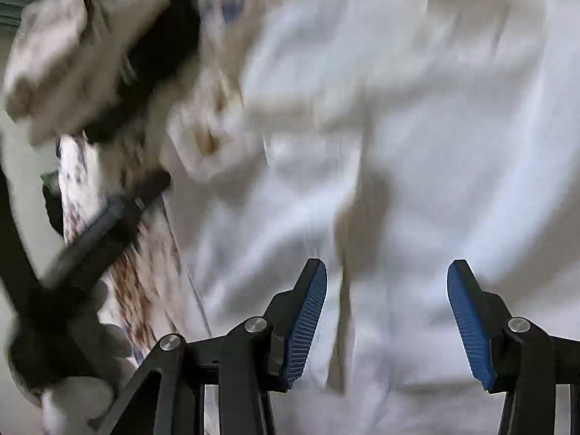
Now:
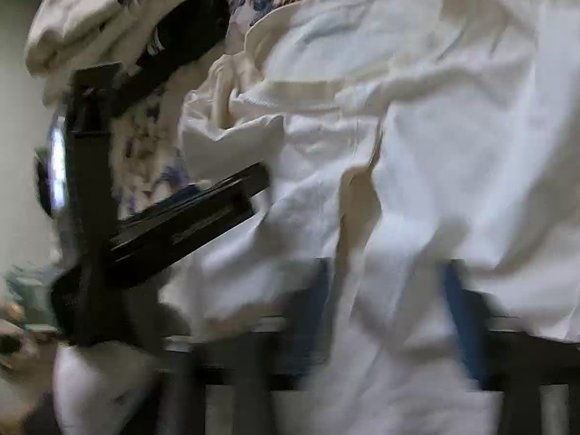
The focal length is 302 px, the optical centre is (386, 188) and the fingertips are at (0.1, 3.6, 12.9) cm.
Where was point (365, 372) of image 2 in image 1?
[380, 404]
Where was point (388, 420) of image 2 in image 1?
out of view
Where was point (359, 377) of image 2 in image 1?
[374, 409]
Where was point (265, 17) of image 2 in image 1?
[235, 27]
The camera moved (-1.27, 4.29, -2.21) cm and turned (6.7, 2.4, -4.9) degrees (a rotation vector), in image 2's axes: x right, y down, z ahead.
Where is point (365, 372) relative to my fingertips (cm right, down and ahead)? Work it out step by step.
In image 1: (380, 404)
Lens distortion: too large to triangulate
Estimated depth ≈ 17.0 cm
Right of the camera ≈ -1.4 cm
Down from the camera ≈ 12.0 cm
Offset = (right, down, depth) - fingertips = (-1.4, 12.0, 17.0) - (0.1, 3.6, 12.9) = (-1.5, 8.4, 4.1) cm
If I closed now, would that point be between the fingertips? no
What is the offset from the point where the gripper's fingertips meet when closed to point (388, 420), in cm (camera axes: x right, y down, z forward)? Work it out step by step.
In image 1: out of view, so can't triangulate
Estimated depth ≈ 15.6 cm
Right of the camera ≈ 0.1 cm
Down from the camera ≈ 15.3 cm
Offset = (right, down, depth) - fingertips = (0.1, 15.3, 15.6) - (0.1, 3.6, 12.9) = (0.0, 11.7, 2.7) cm
If I closed now, would that point be between the fingertips? no
